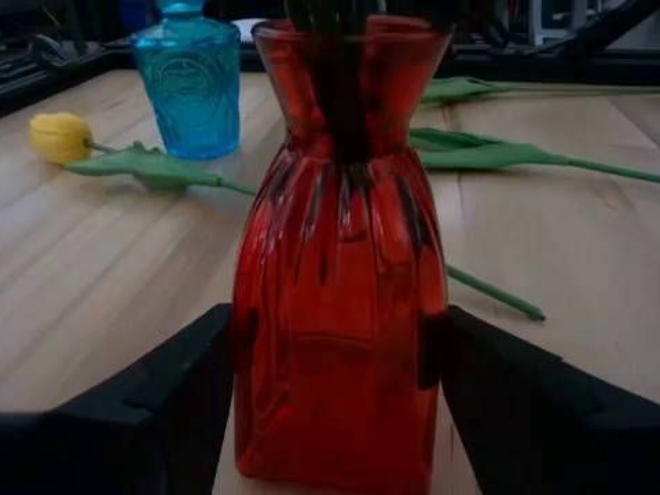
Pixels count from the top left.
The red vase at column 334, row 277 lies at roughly 9 cm from the camera.
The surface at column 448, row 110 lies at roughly 39 cm from the camera.
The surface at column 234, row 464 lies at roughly 12 cm from the camera.
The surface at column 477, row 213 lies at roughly 24 cm from the camera.
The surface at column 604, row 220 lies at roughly 24 cm from the camera.
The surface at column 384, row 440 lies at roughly 10 cm from the camera.
